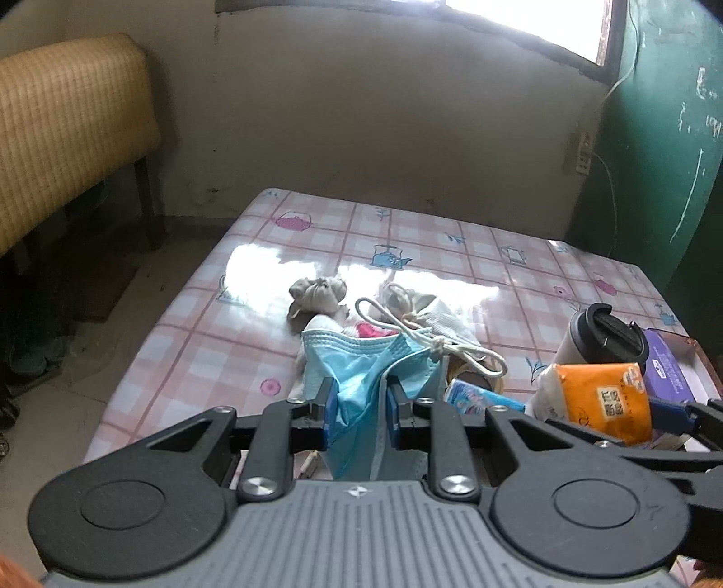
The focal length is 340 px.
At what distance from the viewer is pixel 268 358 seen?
0.315 meters

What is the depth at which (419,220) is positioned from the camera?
584 millimetres

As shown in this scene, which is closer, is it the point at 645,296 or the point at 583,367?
the point at 583,367

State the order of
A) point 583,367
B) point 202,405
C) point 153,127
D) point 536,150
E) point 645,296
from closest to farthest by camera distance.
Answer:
1. point 583,367
2. point 202,405
3. point 645,296
4. point 153,127
5. point 536,150

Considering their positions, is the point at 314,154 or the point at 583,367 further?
the point at 314,154

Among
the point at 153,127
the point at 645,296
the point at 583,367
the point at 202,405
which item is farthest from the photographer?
the point at 153,127

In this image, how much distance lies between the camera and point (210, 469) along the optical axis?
0.221 feet

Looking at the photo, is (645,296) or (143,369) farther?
(645,296)

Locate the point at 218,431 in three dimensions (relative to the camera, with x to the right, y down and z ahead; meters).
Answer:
(-0.038, 0.033, 0.080)

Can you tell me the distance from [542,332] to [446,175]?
865mm

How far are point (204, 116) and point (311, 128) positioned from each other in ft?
1.286

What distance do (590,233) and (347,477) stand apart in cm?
131.5

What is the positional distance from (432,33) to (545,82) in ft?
1.391

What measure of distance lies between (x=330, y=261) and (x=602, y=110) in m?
1.240

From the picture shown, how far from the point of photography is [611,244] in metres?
0.916

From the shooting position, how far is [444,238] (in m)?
0.544

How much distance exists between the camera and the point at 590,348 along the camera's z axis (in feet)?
0.709

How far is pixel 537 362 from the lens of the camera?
354mm

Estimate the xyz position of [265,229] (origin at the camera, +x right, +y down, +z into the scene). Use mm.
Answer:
(-147, -120, 491)

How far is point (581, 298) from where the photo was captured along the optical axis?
0.470m

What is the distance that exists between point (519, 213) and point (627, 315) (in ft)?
2.721

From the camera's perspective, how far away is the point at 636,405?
0.137 m

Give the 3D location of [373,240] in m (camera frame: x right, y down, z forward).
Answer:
(0.020, -0.103, 0.507)
